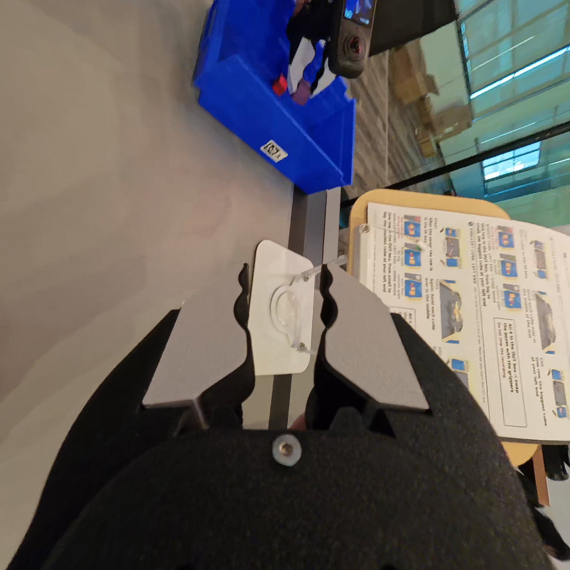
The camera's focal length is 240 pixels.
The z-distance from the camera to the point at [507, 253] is 33.1 centimetres.
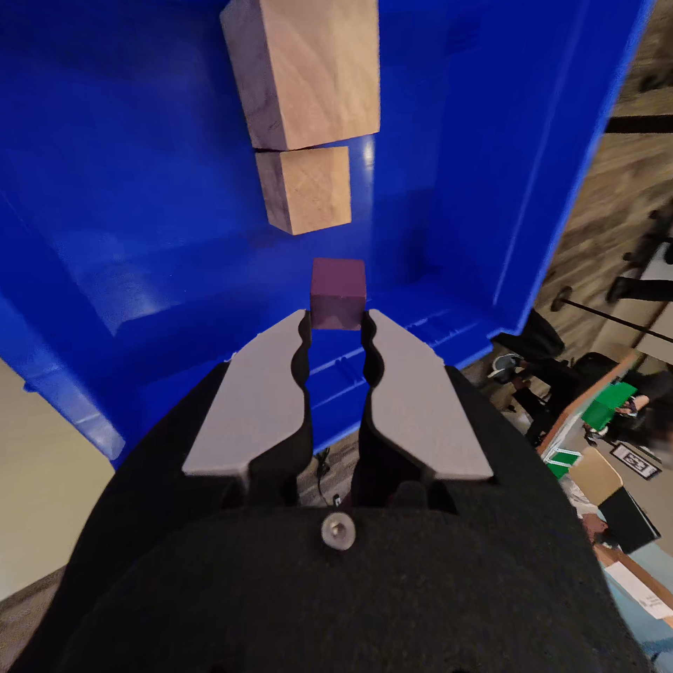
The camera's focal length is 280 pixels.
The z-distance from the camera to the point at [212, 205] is 16.4 centimetres.
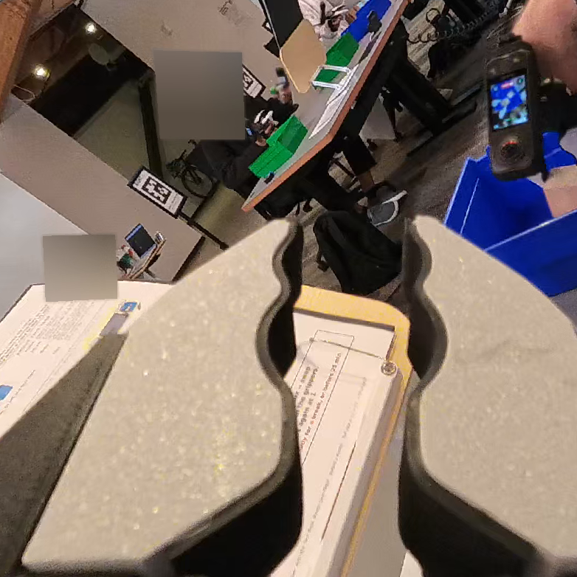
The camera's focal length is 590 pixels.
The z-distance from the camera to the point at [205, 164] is 347.3 centimetres.
